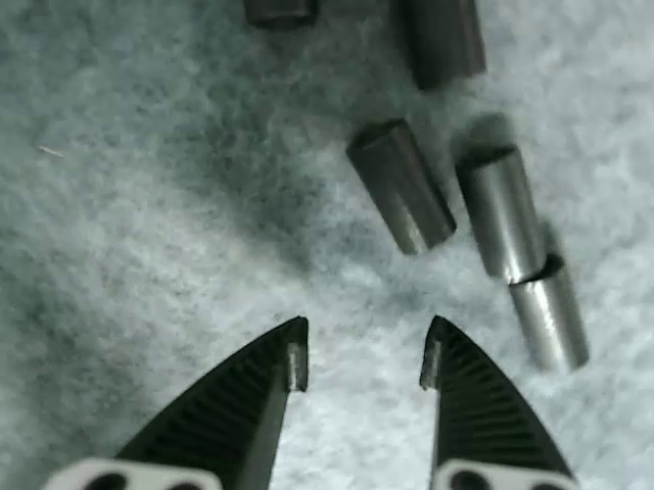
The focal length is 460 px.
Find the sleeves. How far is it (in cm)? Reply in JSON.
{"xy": [401, 199], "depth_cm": 12.5}
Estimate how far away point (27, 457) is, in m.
0.156
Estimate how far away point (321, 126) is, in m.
0.127
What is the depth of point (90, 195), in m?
0.128
